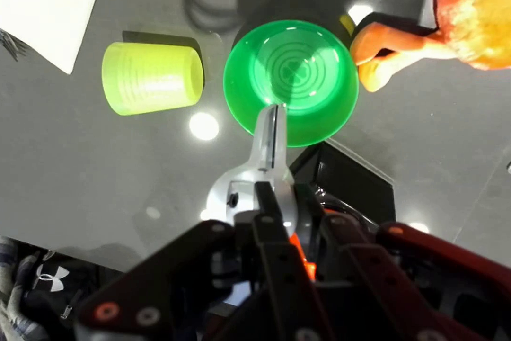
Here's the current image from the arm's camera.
**Question:** The lime-green cup: how wide? Use a full sentence.
**Answer:** From the image, the width of the lime-green cup is estimated at 6.5 cm.

**Question:** What is the maximum extent of the lime-green cup? Use a full sentence.
**Answer:** A ruler laid along the lime-green cup would read about 9.9 cm.

**Question:** Which is the closer of the two, the lime-green cup or the glossy gray counter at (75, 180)? Use a full sentence.
**Answer:** In this photo, of the lime-green cup and the glossy gray counter, the one closer to the camera is the lime-green cup.

**Question:** How far is it from the glossy gray counter over to the lime-green cup at (154, 78)? Use a full sentence.
**Answer:** Taking depth into account, the glossy gray counter and the lime-green cup are 32.3 cm apart.

